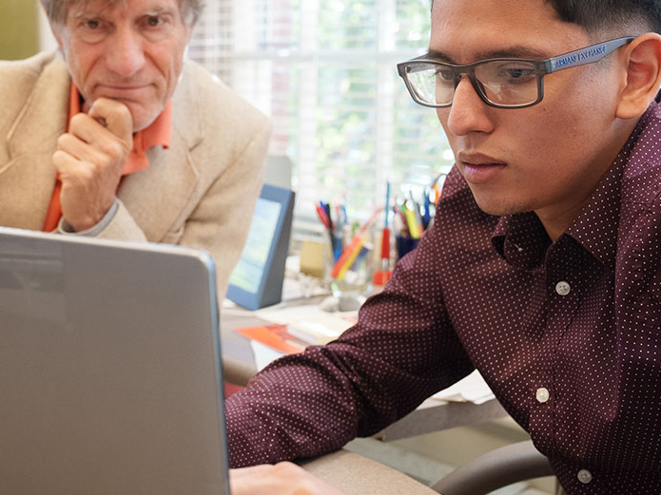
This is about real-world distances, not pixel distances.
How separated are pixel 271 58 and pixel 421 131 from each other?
0.62 m

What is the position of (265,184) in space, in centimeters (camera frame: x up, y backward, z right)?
(13, -210, -14)

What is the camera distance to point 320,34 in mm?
2734

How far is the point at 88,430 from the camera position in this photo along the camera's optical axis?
548mm

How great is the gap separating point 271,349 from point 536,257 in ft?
2.10

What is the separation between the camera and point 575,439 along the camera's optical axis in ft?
3.44

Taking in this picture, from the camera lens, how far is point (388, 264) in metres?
2.04

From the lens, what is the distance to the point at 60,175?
5.13 feet

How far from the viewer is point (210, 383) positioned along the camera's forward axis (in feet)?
1.66

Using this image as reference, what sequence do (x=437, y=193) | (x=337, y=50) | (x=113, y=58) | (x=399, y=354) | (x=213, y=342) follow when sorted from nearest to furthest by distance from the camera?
1. (x=213, y=342)
2. (x=399, y=354)
3. (x=113, y=58)
4. (x=437, y=193)
5. (x=337, y=50)

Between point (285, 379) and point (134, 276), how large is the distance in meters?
0.61

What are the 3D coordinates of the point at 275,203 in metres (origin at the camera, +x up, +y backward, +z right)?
(0.09, -2.01, -0.11)

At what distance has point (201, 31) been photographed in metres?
3.07

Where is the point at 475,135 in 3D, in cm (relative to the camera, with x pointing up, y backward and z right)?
(11, -101, 15)

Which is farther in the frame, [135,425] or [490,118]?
[490,118]

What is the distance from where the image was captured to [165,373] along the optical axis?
0.52m

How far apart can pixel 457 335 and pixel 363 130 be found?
4.98 ft

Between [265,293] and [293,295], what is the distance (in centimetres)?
18

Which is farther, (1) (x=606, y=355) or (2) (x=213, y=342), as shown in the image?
(1) (x=606, y=355)

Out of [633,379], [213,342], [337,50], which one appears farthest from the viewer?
[337,50]

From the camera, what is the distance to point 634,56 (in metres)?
1.03

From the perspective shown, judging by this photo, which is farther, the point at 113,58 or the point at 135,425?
the point at 113,58

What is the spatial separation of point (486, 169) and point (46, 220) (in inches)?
33.5
